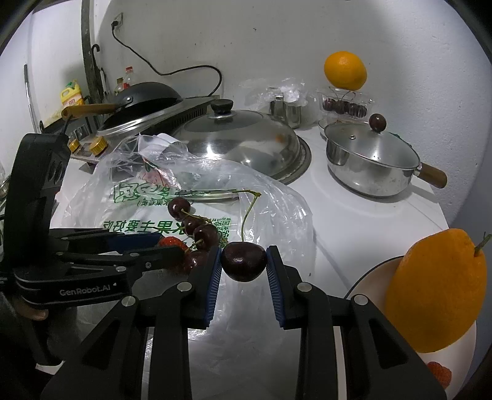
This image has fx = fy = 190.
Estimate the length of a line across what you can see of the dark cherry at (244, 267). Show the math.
Physical size: about 2.6 cm
Endpoints: (244, 241), (244, 282)
Size in pixels = 282 - 241 = 41 px
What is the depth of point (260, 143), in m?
0.282
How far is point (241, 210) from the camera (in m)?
0.205
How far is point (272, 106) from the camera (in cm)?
42.9
